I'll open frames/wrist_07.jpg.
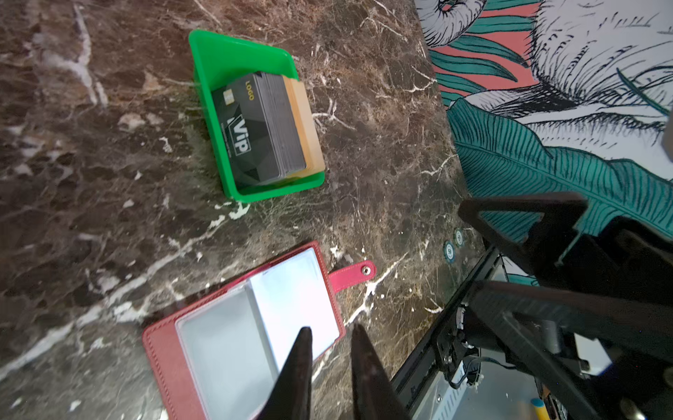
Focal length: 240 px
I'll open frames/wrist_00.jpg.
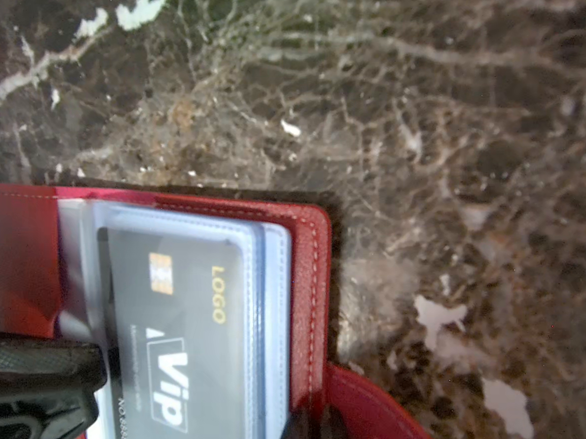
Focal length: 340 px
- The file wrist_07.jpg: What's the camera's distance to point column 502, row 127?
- ~58 centimetres
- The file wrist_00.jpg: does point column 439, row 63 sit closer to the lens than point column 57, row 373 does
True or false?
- True
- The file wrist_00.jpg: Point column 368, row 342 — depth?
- ~9 centimetres
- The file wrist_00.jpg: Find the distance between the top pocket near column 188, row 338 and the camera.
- ~10 centimetres
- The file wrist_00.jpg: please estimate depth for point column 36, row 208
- ~13 centimetres
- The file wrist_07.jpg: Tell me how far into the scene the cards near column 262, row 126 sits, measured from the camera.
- ~20 centimetres
